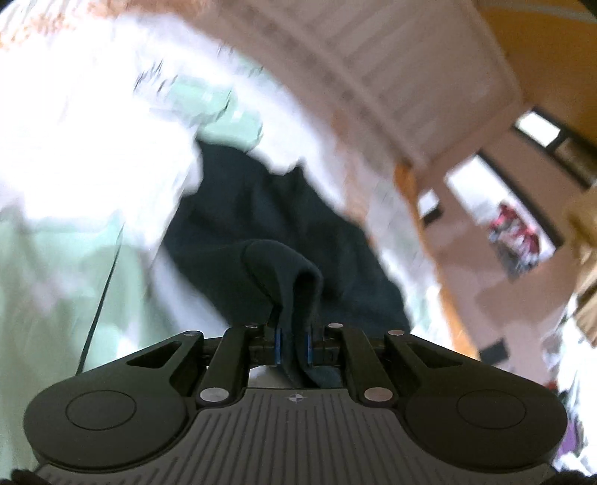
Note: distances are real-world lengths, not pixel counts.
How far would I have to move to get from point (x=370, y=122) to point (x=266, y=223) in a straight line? 1.124 meters
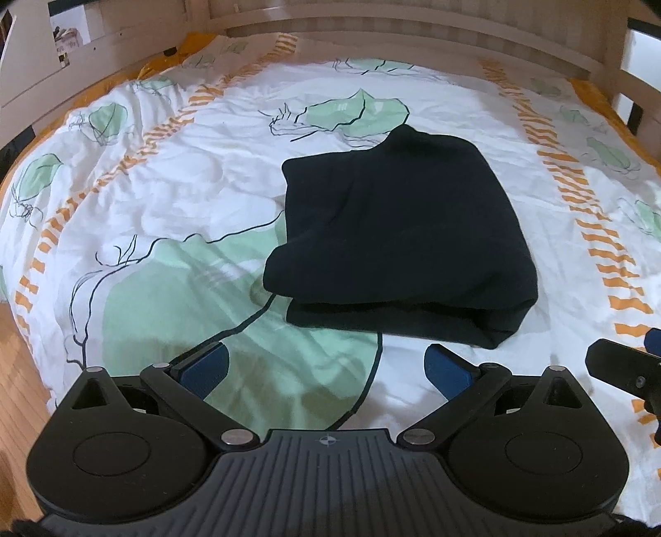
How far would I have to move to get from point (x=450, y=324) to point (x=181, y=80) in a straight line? 0.947 meters
